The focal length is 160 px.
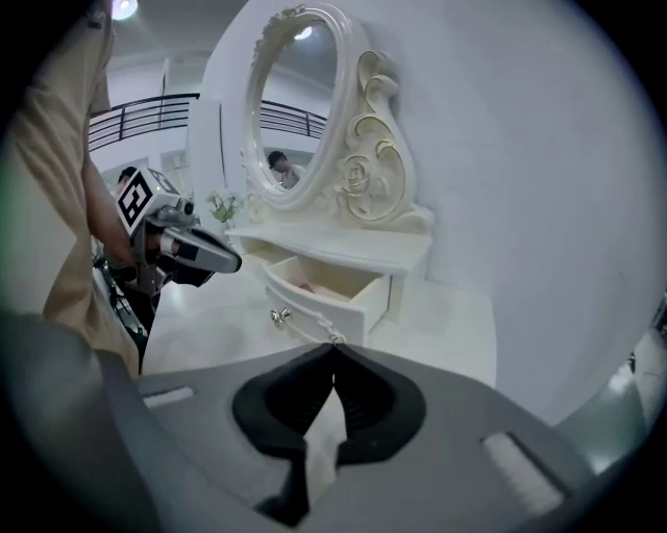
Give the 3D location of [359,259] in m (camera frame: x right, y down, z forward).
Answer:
(0.025, -0.006, 0.160)

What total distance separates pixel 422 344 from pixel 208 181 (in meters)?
1.491

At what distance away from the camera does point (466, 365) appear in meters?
0.117

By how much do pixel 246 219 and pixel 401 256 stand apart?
765mm

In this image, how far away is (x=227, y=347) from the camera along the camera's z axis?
0.560ft

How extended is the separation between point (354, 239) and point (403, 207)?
9.4 centimetres

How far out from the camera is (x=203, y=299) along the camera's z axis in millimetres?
279

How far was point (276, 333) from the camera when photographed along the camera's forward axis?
0.632ft

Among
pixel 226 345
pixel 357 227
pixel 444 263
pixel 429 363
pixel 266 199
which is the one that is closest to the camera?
pixel 429 363

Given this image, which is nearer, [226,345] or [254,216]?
[226,345]

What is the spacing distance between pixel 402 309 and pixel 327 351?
13.0 cm

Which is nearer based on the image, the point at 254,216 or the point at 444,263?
the point at 444,263

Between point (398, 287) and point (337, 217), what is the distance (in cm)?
22.1

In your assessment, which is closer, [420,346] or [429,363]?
[429,363]

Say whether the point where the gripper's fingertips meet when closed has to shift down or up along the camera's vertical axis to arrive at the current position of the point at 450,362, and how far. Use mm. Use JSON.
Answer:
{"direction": "down", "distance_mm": 48}

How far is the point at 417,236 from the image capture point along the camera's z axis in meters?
0.226

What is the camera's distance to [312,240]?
24.3 cm

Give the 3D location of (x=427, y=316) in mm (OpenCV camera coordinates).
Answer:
(127, 71, 191)

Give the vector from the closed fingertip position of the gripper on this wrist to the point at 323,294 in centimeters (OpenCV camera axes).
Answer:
(-1.1, -0.6, 14.5)

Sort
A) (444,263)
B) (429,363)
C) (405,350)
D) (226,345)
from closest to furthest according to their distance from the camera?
(429,363) → (405,350) → (226,345) → (444,263)

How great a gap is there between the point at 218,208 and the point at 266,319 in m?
0.665

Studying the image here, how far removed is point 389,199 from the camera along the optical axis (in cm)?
23.9

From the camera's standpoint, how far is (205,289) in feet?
1.041

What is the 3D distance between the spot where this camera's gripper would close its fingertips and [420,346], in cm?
11.9

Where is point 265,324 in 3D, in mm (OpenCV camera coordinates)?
(-101, 86, 210)

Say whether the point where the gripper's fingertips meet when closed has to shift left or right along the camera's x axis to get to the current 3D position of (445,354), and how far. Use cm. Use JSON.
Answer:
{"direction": "right", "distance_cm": 12.6}

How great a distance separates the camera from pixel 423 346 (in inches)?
5.96
